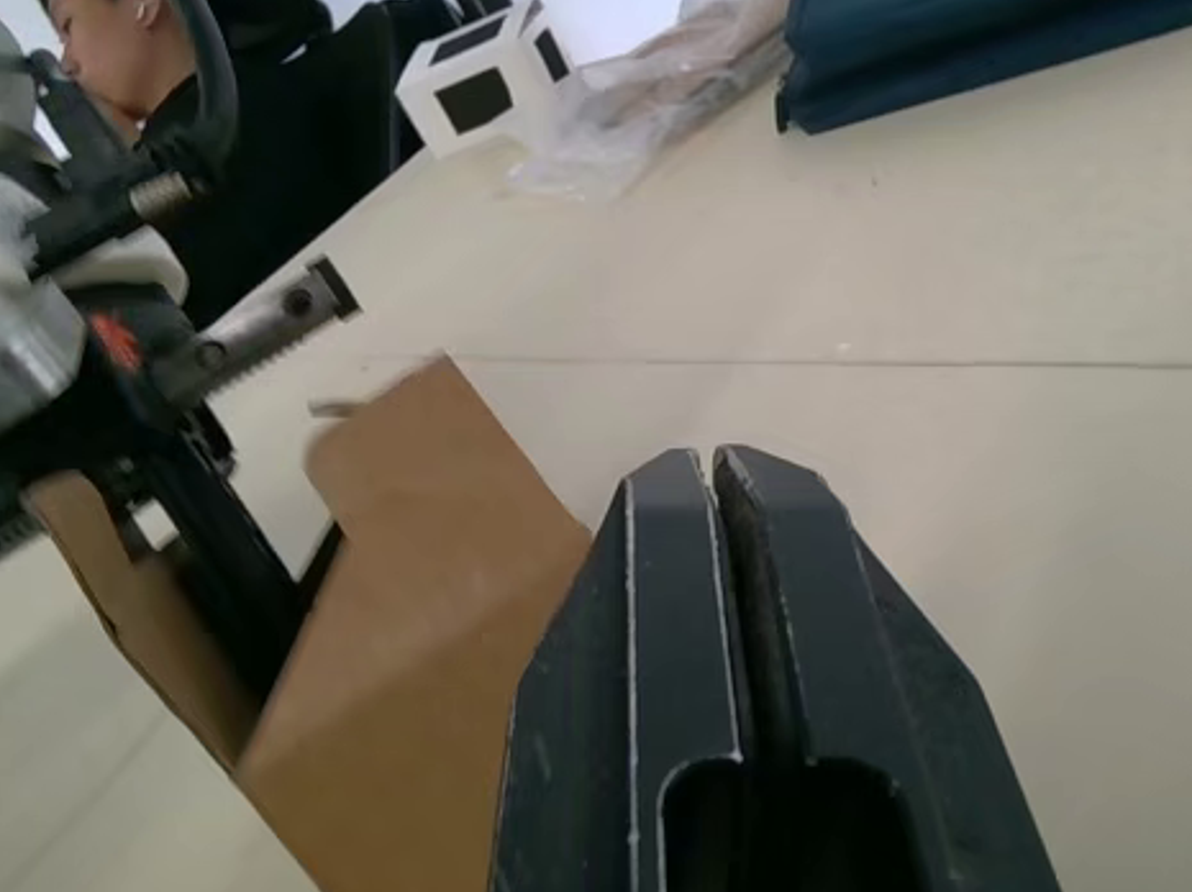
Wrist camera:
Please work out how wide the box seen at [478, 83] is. 89 millimeters
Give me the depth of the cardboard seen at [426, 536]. 148 millimeters
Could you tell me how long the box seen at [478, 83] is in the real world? 130 millimeters
